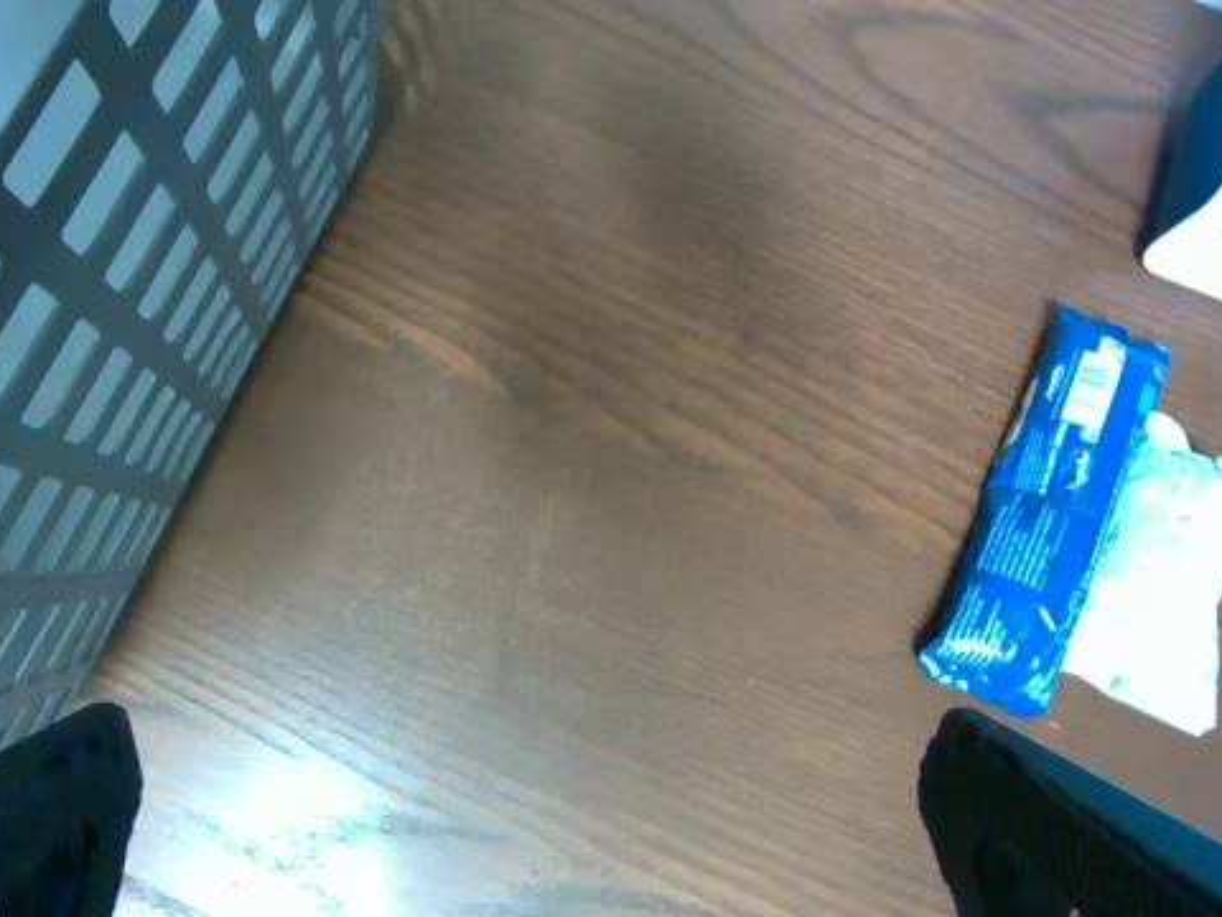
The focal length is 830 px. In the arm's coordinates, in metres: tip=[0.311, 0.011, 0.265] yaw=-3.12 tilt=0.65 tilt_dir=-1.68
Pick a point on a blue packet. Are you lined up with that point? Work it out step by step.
Blue packet: at (996, 650)
Going straight down, the gripper lands at: (458, 654)
Offset right in the picture ~ 0.236 m
Offset up in the picture ~ 0.002 m
Picture right, in the arm's axes = (cos(yaw), sin(yaw)) = (cos(-3.12), sin(-3.12)) = (-1.000, -0.022)
Picture up, in the arm's axes = (-sin(yaw), cos(yaw)) = (0.022, -1.000)
Move = offset right * picture right + offset up * picture up = 0.236 * (-1.000, -0.022) + 0.002 * (0.022, -1.000) = (-0.236, -0.007) m
New position = tip + move = (0.311, 0.011) + (-0.236, -0.007) = (0.075, 0.004) m
Distance to move = sqrt((-0.236)**2 + (-0.007)**2) = 0.236 m
Lined up (within 0.02 m)? 0.236 >= 0.02, so no
